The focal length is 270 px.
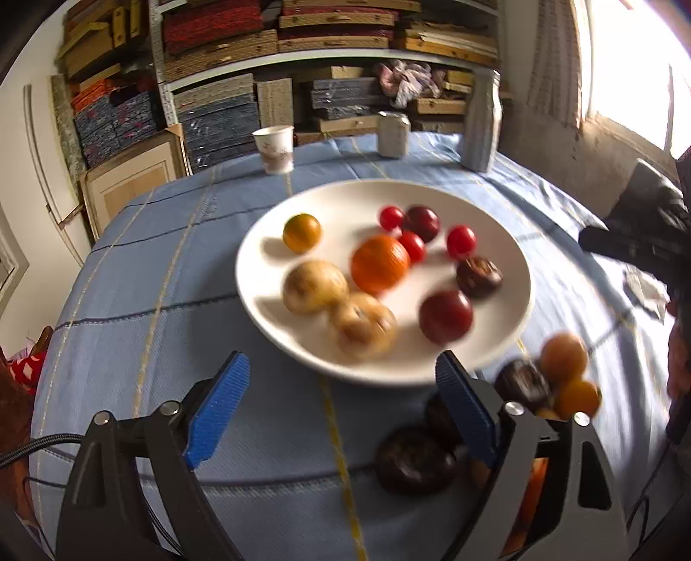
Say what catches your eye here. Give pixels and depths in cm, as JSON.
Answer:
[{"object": "white plate", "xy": [510, 242], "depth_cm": 21.7}]

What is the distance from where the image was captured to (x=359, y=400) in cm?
16.1

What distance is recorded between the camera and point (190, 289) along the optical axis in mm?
242

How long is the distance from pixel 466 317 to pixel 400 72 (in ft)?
4.630

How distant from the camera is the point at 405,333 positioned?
185 millimetres

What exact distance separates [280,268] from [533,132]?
1.726 metres

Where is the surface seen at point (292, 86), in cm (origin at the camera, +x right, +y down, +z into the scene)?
(-25.1, -101.6, 106.7)

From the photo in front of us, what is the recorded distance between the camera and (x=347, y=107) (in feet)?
3.635

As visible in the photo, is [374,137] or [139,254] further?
[374,137]

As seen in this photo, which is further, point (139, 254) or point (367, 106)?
point (367, 106)

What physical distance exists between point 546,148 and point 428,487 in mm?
1743

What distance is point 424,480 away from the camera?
10.5 centimetres

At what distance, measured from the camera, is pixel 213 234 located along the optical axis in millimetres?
315

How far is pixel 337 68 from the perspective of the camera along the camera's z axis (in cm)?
98.6

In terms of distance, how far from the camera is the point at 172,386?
0.166 metres

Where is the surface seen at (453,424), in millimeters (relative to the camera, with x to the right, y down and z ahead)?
(58, 73, 115)

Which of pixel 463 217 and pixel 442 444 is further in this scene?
pixel 463 217

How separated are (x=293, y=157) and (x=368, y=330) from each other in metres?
0.463
